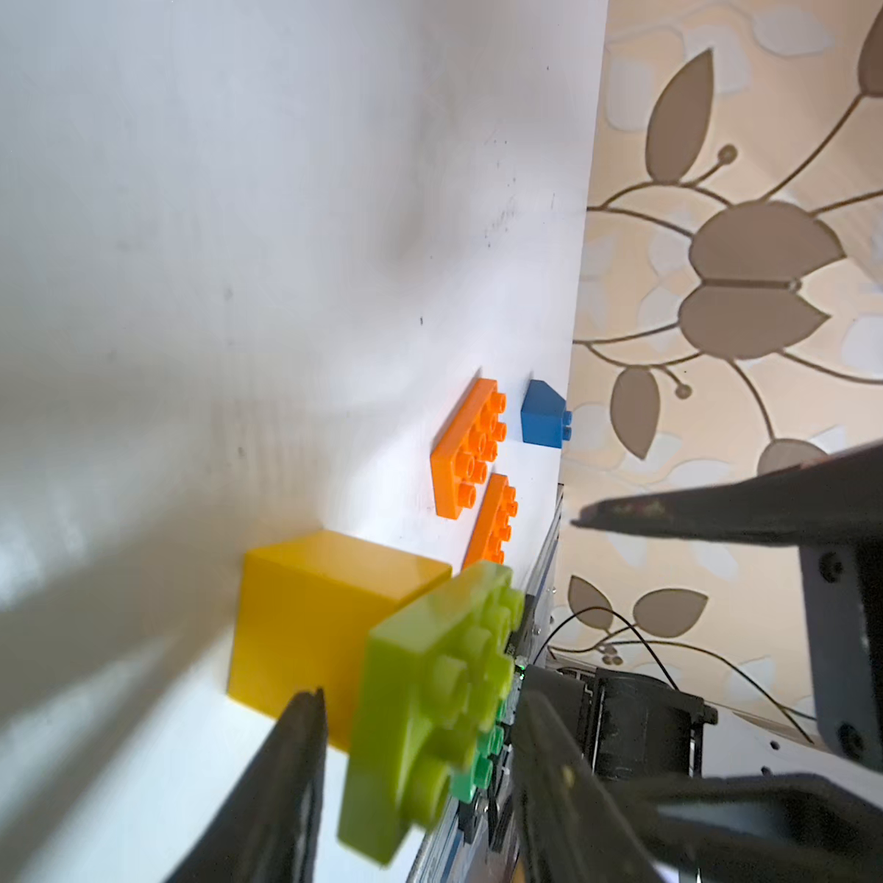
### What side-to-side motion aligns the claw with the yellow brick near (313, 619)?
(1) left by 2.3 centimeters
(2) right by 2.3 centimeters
(1) left by 2.3 centimeters

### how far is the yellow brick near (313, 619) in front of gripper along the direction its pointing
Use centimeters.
1.3 centimeters

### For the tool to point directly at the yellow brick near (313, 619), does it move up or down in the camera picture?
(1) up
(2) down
(1) up

